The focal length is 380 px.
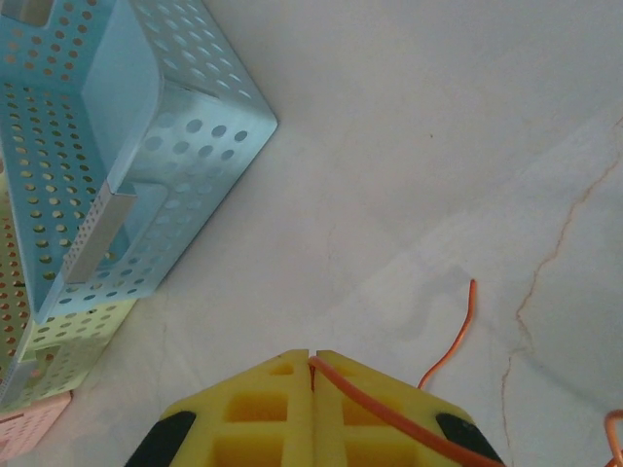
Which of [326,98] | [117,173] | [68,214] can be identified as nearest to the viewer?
[117,173]

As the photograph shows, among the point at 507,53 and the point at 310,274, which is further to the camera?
the point at 310,274

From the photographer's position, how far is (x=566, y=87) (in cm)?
13.4

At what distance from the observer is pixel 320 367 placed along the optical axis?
0.262ft

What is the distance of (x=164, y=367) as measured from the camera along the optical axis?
12.21 inches

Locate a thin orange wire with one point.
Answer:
(361, 397)

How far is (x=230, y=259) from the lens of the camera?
0.256 m

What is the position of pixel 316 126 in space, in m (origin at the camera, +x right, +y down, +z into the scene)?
(0.004, -0.058, 0.209)

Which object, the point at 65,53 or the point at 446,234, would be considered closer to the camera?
the point at 446,234

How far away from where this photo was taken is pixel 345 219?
0.642 ft

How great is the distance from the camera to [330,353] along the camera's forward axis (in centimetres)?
9.0

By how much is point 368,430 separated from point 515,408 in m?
0.114

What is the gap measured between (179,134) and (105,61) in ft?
0.891

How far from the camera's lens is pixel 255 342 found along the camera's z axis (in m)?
0.238

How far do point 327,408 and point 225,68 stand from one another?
0.666 ft

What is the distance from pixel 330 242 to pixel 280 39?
0.417ft

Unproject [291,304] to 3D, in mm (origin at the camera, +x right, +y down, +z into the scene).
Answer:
(-10, 40, 219)

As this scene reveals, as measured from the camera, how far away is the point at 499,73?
0.148 metres
